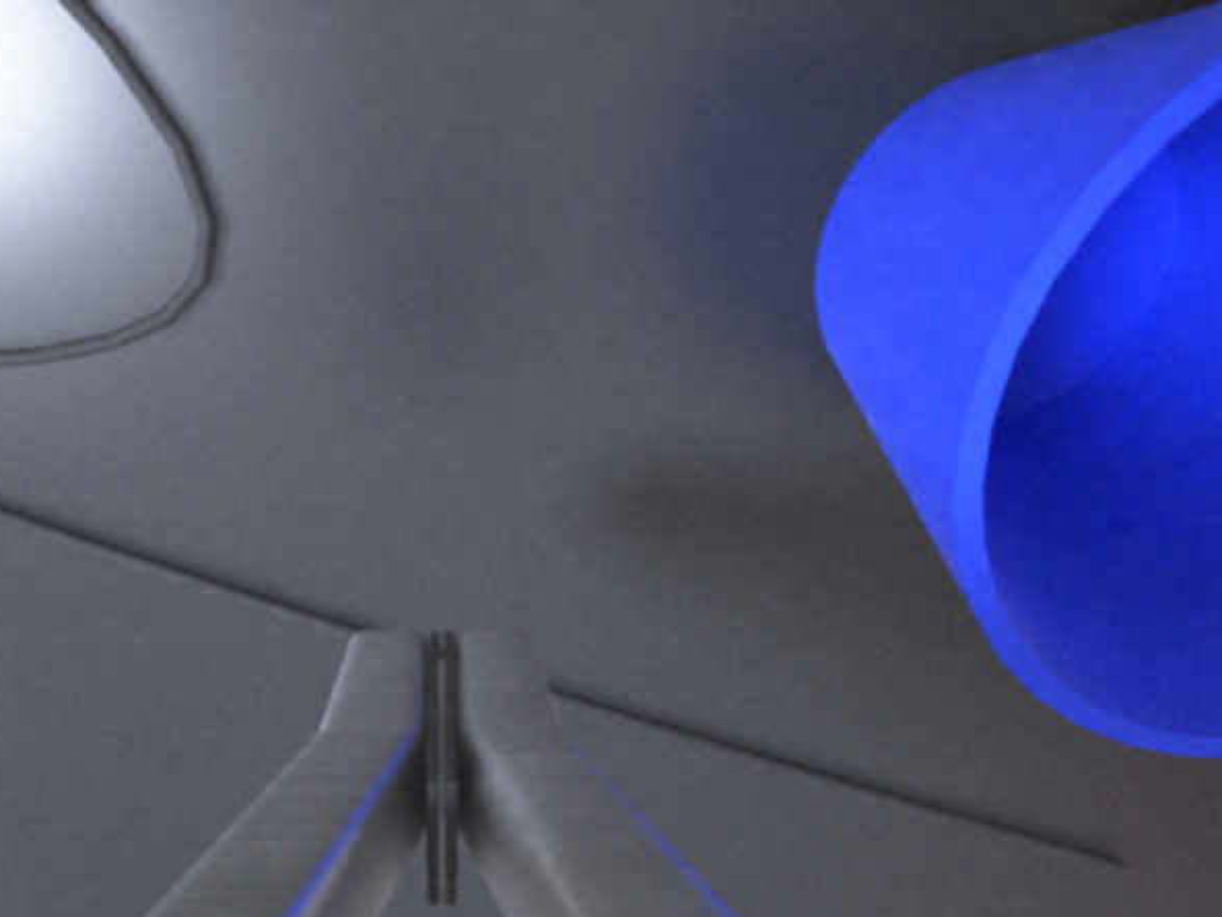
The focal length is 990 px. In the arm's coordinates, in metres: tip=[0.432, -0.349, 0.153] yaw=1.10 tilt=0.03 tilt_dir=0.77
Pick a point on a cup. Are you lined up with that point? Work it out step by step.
Cup: pixel (1124, 367)
Going straight down, the gripper lands at: (432, 470)
Offset right in the picture ≈ 0.121 m
Offset up in the picture ≈ 0.021 m
Picture right, in the arm's axes = (cos(yaw), sin(yaw)) = (cos(1.10), sin(1.10)) = (0.454, 0.891)
Picture up, in the arm's axes = (-sin(yaw), cos(yaw)) = (-0.891, 0.454)
Move = offset right * picture right + offset up * picture up = 0.121 * (0.454, 0.891) + 0.021 * (-0.891, 0.454) = (0.036, 0.117) m
New position = tip + move = (0.432, -0.349) + (0.036, 0.117) = (0.468, -0.232) m
Length of the move = sqrt(0.036^2 + 0.117^2) = 0.122 m
Lined up (within 0.02 m)? 0.122 >= 0.02, so no
